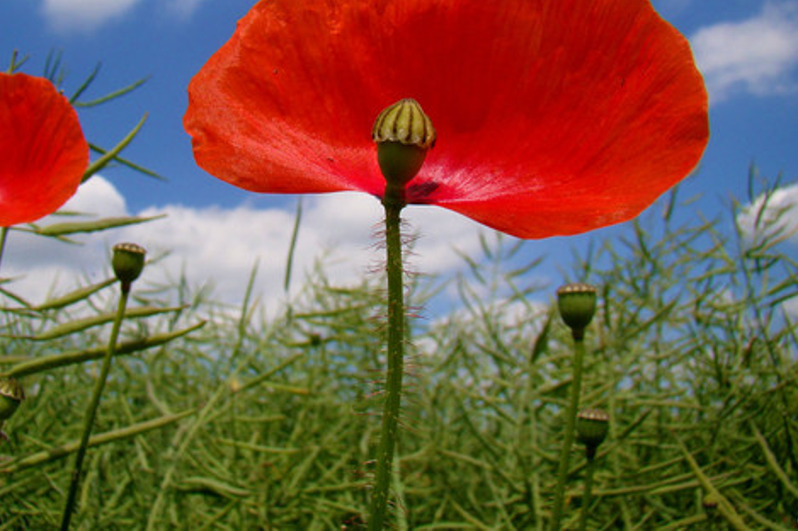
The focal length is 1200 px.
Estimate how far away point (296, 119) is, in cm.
19.8
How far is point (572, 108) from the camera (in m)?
0.19
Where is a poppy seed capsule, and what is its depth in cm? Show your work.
Location: (402, 142)
Edge pixels: (397, 188), (407, 97)
Apparent span = √((407 - 397)² + (188 - 97)²) = 92 px
True span ≈ 1.3 cm
Distance = focal length × true span / apparent span = 1200 × 1.3 / 92 = 17.0 cm
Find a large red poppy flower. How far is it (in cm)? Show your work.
Location: (475, 68)
Edge pixels: (194, 79), (705, 99)
Apparent span = √((705 - 194)² + (99 - 79)²) = 511 px
True span ≈ 8.3 cm
Distance = focal length × true span / apparent span = 1200 × 8.3 / 511 = 19.5 cm
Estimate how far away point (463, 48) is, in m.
0.20
